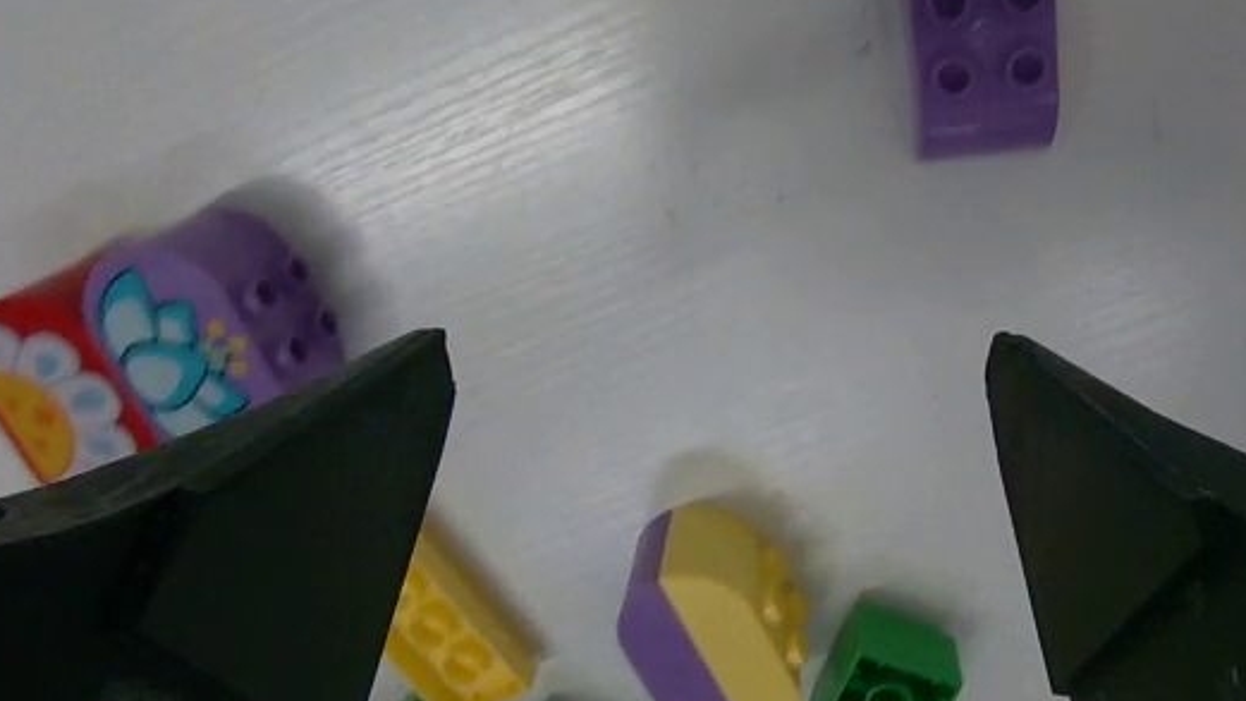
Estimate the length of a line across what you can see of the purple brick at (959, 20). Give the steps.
Real size ≈ 3.2 cm
Edge pixels: (908, 25), (1055, 12)
Size in the image = √((1055 − 908)² + (25 − 12)²) = 148 px
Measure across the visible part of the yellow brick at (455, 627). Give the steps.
Real size ≈ 3.5 cm
Edge pixels: (405, 673), (489, 597)
Size in the image = √((489 − 405)² + (673 − 597)²) = 113 px
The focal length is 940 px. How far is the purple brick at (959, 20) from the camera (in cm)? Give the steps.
Distance from the camera = focal length × real size / size in the image = 940 × 3.2 / 148 = 20.3 cm
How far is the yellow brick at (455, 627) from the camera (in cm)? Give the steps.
Distance from the camera = focal length × real size / size in the image = 940 × 3.5 / 113 = 29.1 cm
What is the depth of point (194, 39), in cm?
23.4
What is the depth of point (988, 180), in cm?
23.4
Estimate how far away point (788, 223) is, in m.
0.24
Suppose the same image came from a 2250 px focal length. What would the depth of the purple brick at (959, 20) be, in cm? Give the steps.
Distance from the camera = focal length × real size / size in the image = 2250 × 3.2 / 148 = 48.6 cm
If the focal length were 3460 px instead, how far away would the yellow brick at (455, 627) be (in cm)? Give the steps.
Distance from the camera = focal length × real size / size in the image = 3460 × 3.5 / 113 = 107.2 cm
